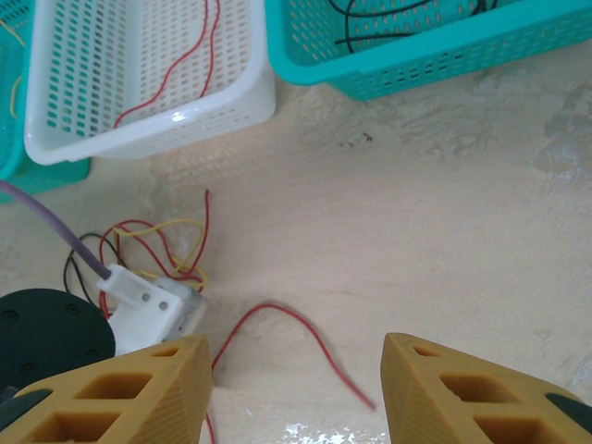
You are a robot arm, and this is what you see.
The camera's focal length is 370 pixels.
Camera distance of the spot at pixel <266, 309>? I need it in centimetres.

33.6

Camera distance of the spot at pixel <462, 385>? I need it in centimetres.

7.3

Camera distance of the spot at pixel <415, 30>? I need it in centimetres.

32.8

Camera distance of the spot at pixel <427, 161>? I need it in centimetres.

30.6

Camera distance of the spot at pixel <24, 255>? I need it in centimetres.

48.4

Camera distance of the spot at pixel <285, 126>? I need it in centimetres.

36.6

